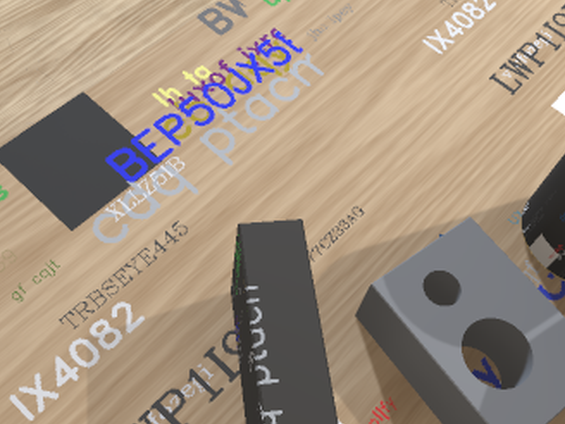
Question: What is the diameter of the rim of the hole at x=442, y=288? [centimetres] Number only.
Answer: 1.5

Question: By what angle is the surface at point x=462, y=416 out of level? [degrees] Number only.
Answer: 90

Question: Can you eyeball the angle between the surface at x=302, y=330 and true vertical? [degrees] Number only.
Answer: 90

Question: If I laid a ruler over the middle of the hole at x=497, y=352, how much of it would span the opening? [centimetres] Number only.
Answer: 2.7

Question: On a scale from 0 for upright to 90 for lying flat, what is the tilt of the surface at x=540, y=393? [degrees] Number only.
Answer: 90

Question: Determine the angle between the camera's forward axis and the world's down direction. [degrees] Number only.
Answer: 30

